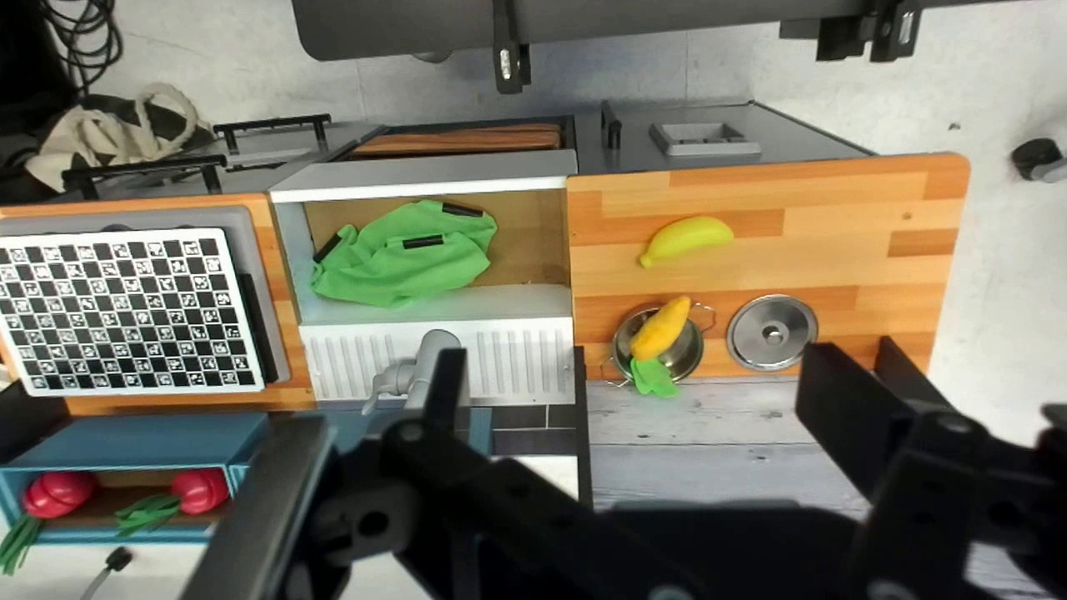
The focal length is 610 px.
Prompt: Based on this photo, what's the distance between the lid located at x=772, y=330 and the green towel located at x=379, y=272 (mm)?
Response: 467 mm

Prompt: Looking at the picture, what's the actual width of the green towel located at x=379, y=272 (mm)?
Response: 111 mm

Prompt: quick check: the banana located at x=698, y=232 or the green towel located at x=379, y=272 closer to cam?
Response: the banana

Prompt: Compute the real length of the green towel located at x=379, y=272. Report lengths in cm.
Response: 24.7 cm

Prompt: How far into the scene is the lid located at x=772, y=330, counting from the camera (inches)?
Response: 26.0 in

